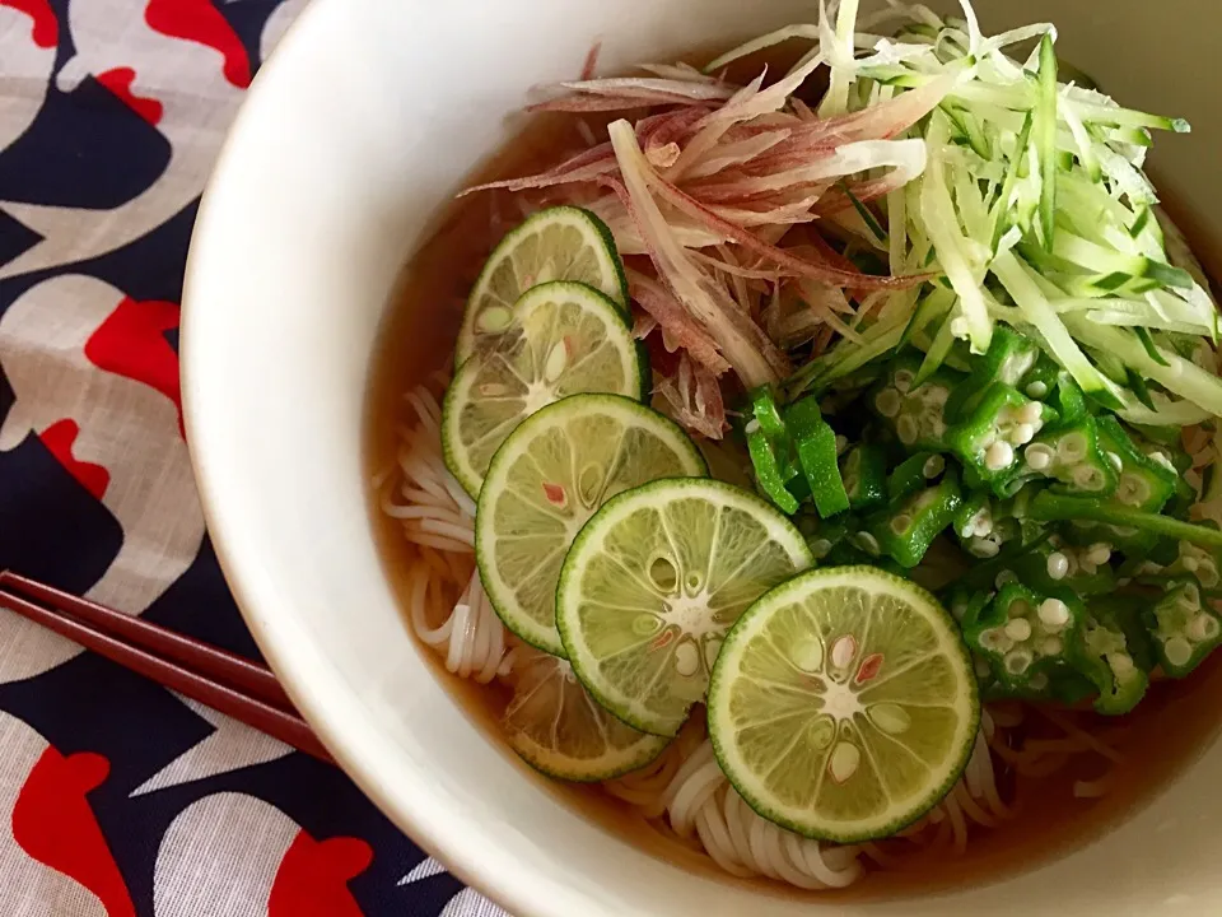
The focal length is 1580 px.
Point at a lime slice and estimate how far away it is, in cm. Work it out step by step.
Location: (844, 704)
Endpoints: (796, 829), (892, 577)
Span in pixels = √((892 - 796)² + (829 - 577)²) = 270 px
Real span ≈ 4.1 cm
Distance from the camera = focal length · real span / span in pixels = 1580 · 4.1 / 270 = 24.0 cm
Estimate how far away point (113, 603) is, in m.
0.284
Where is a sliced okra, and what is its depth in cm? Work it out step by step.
Location: (1025, 636)
Endpoints: (987, 659), (1080, 604)
Span in pixels = √((1080 - 987)² + (659 - 604)²) = 108 px
Real span ≈ 1.7 cm
Distance from the camera = focal length · real span / span in pixels = 1580 · 1.7 / 108 = 24.9 cm
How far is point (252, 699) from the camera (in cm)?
27.2
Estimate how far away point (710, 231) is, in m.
0.262
